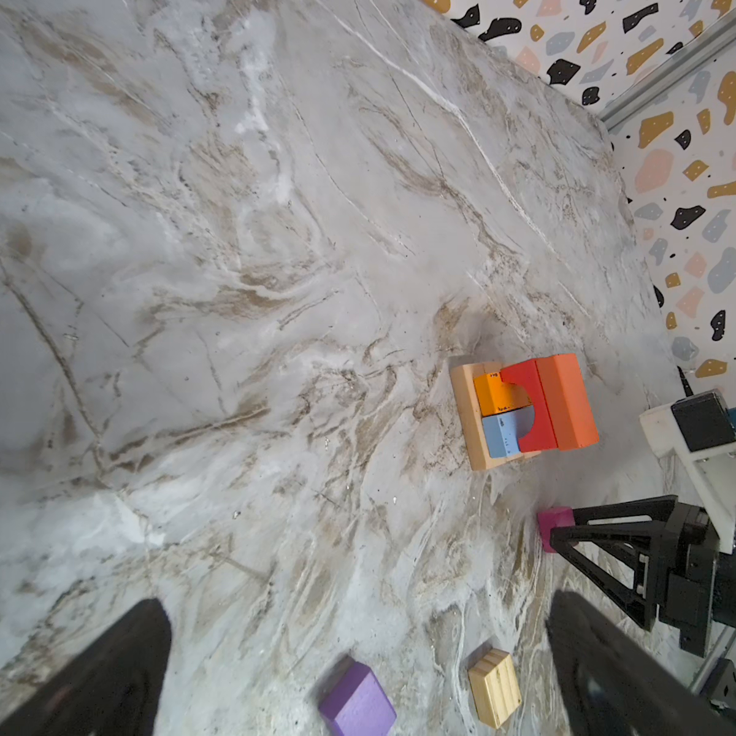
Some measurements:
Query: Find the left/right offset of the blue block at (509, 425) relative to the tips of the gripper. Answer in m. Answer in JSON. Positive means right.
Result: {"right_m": 0.110}
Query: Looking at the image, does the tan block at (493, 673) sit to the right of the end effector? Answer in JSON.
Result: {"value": true}
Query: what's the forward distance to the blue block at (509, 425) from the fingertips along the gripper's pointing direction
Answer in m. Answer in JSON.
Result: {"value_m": 0.197}
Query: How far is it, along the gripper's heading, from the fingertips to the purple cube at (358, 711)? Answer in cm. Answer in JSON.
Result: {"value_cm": 5.7}
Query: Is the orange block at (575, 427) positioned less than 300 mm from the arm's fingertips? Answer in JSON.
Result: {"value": true}
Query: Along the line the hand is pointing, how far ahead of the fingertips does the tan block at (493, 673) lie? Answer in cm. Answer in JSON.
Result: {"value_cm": 10.0}
